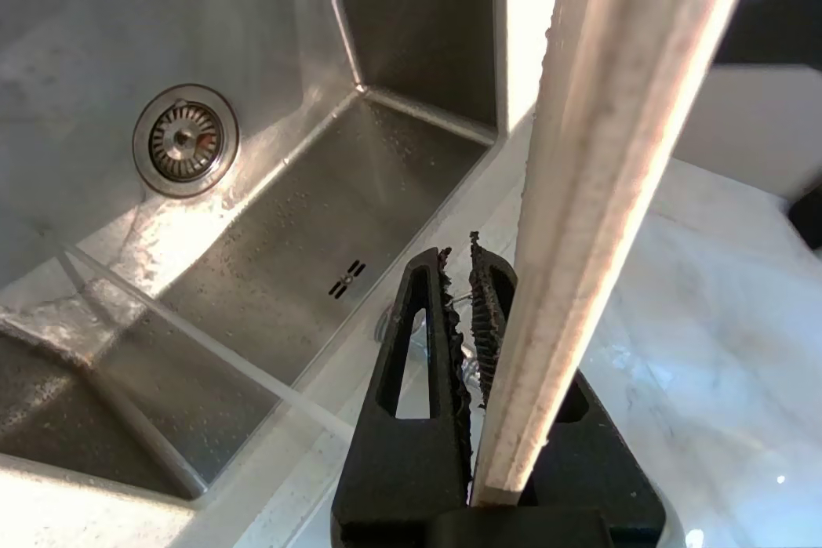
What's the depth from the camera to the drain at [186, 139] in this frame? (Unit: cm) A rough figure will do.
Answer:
roughly 51 cm
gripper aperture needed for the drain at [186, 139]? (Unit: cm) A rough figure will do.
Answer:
roughly 11 cm
